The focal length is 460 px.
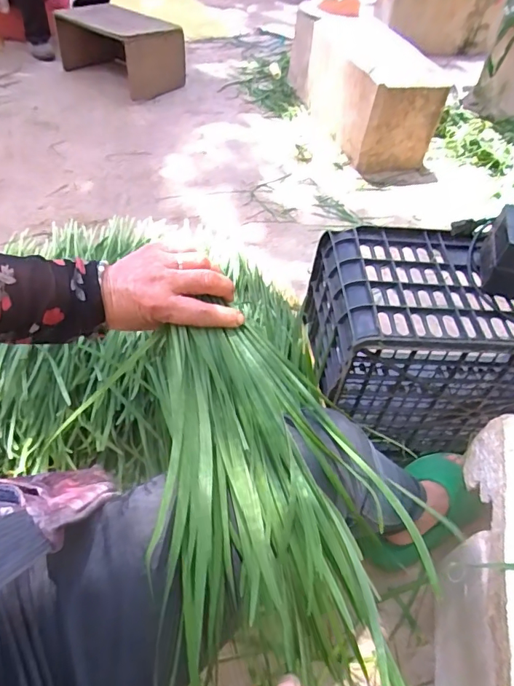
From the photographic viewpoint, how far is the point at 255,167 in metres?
1.487

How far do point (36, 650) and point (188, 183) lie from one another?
1.315 meters

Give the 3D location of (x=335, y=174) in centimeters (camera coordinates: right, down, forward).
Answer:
(26.1, -55.8, 152.2)

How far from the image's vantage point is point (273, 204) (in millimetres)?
1399

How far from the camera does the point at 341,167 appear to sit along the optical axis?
5.086 ft

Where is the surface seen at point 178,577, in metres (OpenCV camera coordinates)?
(-0.058, 0.171, 0.335)

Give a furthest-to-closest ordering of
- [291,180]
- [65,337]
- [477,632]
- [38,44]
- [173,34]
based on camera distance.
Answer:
[38,44] → [173,34] → [291,180] → [477,632] → [65,337]

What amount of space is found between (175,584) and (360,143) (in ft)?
4.889

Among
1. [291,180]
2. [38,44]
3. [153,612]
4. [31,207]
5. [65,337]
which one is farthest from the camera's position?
[38,44]

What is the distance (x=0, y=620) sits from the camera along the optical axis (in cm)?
32.6

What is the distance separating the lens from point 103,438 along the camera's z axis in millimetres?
731

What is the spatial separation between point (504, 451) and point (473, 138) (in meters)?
1.441

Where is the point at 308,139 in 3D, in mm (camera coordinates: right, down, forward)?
(186, -741, 1675)

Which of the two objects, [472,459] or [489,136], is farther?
[489,136]

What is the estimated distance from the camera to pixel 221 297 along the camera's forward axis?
0.428 metres

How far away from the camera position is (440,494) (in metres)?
0.705

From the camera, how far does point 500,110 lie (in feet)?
6.263

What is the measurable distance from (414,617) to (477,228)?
1.946ft

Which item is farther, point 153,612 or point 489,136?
point 489,136

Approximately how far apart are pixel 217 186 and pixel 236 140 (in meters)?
0.293

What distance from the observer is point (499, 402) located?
709 mm

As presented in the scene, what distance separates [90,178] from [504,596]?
4.569ft

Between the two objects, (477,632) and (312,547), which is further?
(477,632)
